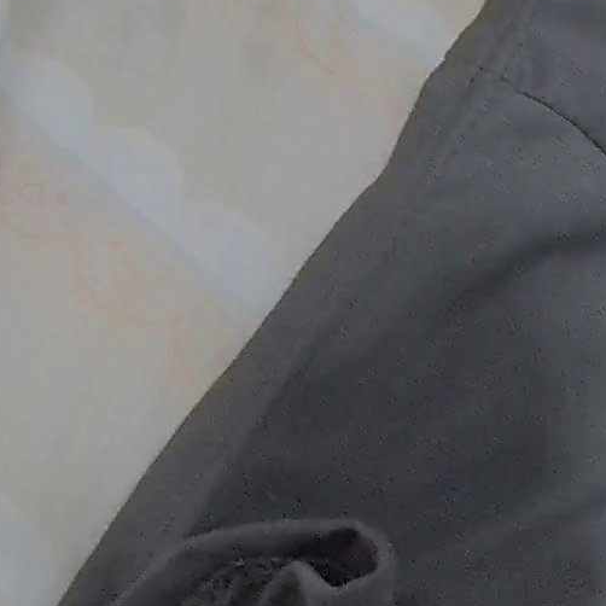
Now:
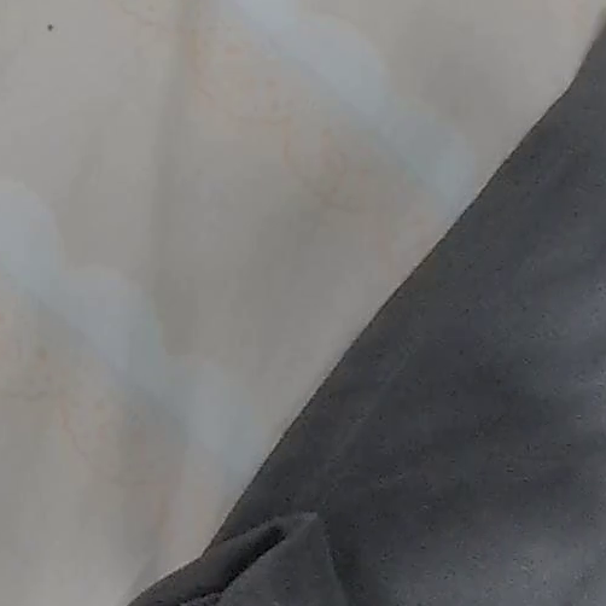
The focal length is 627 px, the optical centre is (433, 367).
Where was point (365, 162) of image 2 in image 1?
[158, 271]
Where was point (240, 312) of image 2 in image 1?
[28, 439]
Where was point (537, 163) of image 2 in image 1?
[346, 254]
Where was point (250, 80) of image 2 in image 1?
[40, 196]
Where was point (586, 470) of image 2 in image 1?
[439, 597]
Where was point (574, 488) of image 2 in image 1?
out of view
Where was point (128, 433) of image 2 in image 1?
out of view
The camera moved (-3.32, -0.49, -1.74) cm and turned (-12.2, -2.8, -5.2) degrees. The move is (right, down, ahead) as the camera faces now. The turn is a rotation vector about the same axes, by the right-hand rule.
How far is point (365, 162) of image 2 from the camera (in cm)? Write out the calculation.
Same point in image 1: (158, 271)
Lens distortion: too large to triangulate
Depth by eye ~ 13.7 cm
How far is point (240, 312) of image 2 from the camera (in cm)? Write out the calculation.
Same point in image 1: (28, 439)
Lens distortion: too large to triangulate
Depth by eye ~ 13.2 cm
